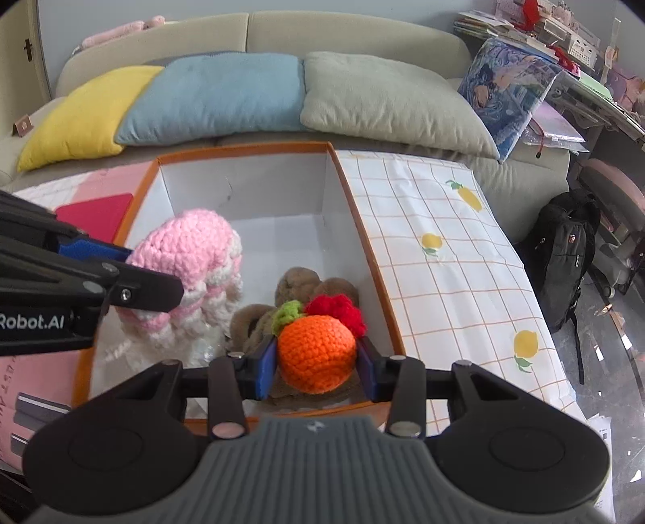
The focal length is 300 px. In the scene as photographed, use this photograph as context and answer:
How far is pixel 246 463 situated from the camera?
0.05 meters

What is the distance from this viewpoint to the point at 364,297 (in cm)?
24.1

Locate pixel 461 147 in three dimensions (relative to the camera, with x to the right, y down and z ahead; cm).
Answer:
(31.0, -27.1, 56.7)

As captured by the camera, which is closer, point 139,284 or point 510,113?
point 139,284

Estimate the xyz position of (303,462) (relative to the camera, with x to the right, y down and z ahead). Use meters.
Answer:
(-0.003, 0.034, 0.047)

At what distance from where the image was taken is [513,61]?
0.53 m

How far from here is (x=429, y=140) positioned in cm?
55.8

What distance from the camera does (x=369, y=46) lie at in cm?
95.6

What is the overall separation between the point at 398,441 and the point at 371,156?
1.827 feet

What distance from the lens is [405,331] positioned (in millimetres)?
311

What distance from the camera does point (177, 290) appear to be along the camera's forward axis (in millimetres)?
120

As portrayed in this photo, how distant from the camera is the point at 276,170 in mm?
353

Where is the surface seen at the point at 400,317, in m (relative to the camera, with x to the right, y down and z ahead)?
(0.089, 0.049, 0.321)

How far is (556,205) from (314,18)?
1101 mm

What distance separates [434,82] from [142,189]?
74.0cm

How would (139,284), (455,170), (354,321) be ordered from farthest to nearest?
(455,170), (354,321), (139,284)

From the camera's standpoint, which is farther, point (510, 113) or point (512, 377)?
point (510, 113)

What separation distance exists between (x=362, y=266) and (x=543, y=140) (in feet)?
2.54

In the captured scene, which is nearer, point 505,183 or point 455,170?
point 455,170

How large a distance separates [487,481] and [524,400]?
0.101 feet

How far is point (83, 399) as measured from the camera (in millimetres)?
137

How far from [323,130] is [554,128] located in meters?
0.70

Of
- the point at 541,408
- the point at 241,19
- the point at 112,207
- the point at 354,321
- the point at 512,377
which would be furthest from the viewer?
the point at 241,19
